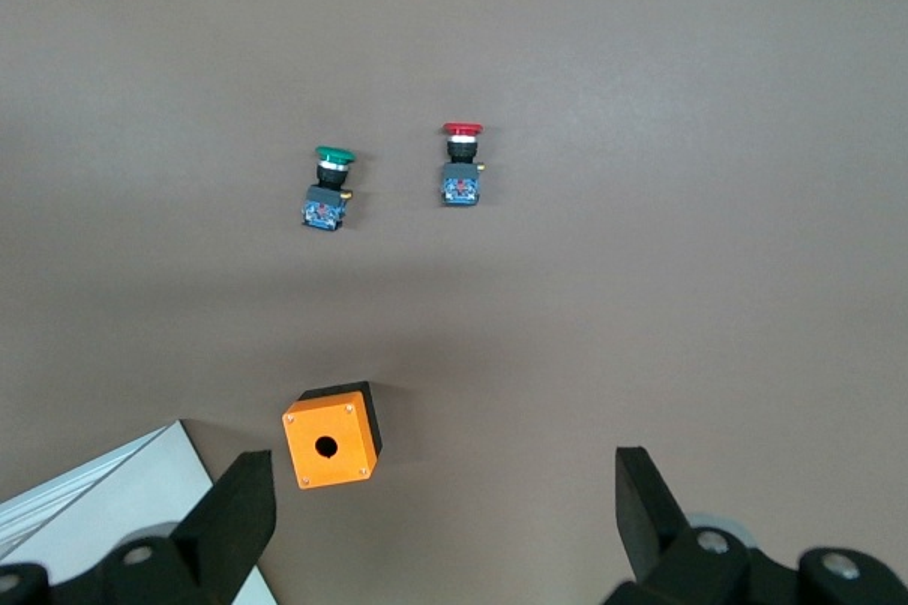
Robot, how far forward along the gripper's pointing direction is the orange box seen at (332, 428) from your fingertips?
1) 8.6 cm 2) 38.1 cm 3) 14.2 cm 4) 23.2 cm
2)
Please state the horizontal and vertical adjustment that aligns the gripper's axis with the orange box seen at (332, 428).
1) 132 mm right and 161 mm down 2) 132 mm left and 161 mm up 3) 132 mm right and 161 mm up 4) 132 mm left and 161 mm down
4)
